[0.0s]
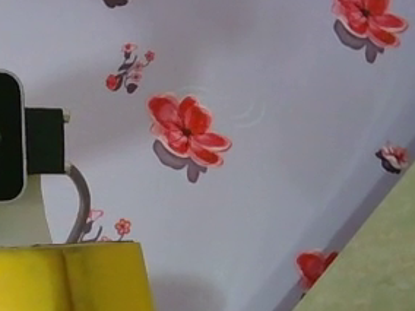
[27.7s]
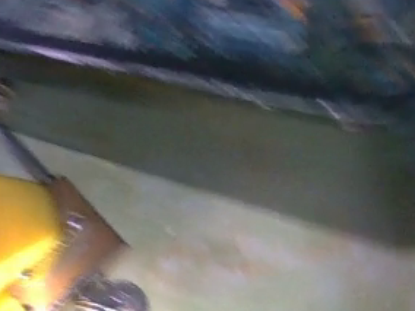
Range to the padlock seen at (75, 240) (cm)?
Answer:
13.3
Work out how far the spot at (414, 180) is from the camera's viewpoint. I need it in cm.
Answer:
10.9
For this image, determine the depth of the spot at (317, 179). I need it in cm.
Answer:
12.1
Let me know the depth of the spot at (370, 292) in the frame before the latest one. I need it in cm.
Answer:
57.6
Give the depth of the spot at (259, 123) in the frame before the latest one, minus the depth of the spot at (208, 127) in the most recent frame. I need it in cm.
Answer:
63.2
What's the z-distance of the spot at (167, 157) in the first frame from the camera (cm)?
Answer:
71.7
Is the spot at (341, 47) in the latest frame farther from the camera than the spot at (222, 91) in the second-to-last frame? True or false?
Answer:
false
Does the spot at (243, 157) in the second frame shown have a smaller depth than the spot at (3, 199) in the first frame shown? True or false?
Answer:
true
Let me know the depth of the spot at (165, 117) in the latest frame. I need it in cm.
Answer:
12.1
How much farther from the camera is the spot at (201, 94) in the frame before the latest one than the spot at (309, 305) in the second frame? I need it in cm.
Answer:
57.4
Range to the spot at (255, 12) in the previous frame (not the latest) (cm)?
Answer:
75.0
